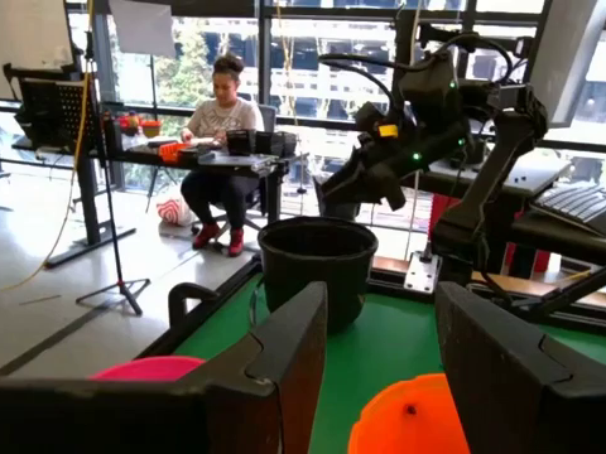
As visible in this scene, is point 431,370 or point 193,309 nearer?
point 431,370

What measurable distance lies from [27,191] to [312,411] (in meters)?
4.488

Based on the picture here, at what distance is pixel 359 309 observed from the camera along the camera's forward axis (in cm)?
59.6

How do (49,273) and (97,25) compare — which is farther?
(97,25)

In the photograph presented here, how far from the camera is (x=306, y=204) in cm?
338.3

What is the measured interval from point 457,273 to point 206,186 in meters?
2.308

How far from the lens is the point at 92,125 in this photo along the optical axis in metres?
2.186

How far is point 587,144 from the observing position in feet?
9.078

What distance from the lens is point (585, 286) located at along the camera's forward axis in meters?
0.595

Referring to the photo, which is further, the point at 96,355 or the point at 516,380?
the point at 96,355

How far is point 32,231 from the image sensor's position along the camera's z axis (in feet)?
10.364

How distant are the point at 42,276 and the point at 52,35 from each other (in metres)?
1.970

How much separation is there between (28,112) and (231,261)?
1403mm

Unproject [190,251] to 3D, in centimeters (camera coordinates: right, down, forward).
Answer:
(-79.3, 17.5, 295.0)

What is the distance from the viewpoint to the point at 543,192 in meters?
1.015

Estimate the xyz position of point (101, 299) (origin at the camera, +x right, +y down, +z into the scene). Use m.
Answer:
(-1.105, 0.401, 2.318)

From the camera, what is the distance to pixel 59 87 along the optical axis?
2111 millimetres
